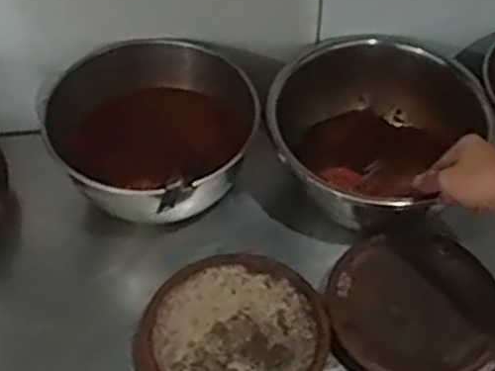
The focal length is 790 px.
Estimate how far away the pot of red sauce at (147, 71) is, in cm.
80.8
